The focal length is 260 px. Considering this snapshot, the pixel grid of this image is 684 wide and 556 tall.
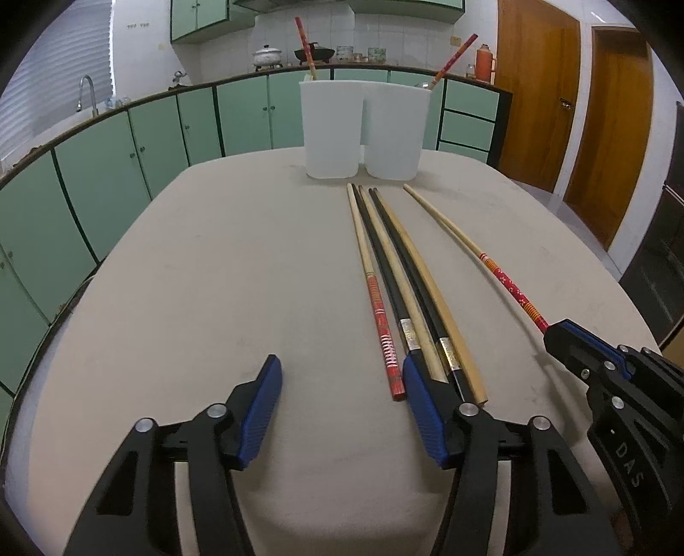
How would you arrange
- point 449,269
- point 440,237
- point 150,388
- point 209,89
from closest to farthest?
point 150,388 < point 449,269 < point 440,237 < point 209,89

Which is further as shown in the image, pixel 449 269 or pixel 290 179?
pixel 290 179

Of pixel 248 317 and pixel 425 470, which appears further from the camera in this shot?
pixel 248 317

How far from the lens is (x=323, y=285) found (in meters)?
0.168

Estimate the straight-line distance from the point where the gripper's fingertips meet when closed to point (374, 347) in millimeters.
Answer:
18

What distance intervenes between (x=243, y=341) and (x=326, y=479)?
8.4 centimetres

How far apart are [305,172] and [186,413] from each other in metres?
0.304

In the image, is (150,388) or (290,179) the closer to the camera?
(150,388)

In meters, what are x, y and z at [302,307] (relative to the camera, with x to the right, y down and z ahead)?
(-0.024, 0.010, 0.154)

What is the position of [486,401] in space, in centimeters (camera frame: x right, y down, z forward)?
(7.2, 5.5, 10.9)

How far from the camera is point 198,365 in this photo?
0.405 feet

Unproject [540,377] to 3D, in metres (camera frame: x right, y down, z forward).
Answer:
(0.116, 0.050, 0.116)

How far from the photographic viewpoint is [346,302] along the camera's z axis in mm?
157

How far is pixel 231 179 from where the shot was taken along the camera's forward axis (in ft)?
1.015

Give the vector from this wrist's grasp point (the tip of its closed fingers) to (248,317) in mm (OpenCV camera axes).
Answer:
(-56, -19, 17)

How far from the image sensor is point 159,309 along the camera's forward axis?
0.150 metres

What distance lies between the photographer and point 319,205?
0.245 meters

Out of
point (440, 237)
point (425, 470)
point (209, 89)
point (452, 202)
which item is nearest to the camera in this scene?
point (425, 470)

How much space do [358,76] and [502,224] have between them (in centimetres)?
165.2

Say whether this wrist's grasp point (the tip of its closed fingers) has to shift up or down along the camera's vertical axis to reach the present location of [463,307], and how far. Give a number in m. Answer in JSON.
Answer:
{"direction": "up", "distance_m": 0.024}

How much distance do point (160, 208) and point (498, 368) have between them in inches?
15.00

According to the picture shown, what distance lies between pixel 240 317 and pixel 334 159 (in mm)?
221

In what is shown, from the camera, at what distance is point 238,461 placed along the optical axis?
58 mm

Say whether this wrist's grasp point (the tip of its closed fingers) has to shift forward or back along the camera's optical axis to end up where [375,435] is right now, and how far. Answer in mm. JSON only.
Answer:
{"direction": "back", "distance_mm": 28}

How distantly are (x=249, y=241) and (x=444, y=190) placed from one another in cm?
23.4

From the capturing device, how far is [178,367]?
4.78 inches

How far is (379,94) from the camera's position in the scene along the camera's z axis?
22.1 centimetres
